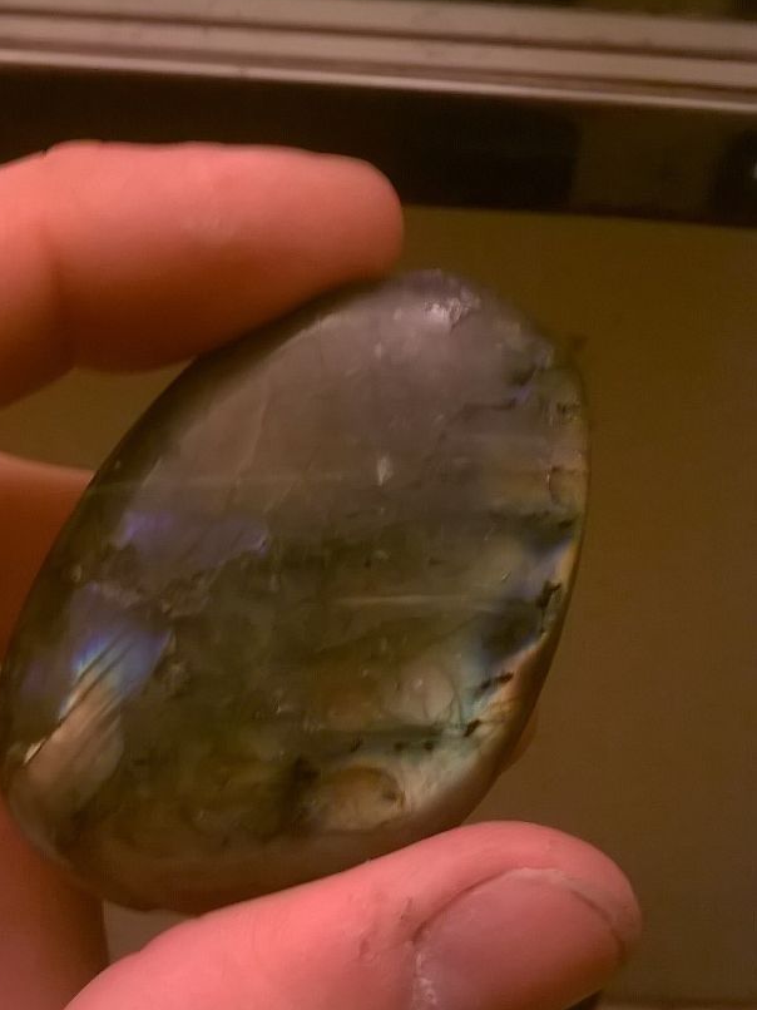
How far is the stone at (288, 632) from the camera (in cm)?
11.2
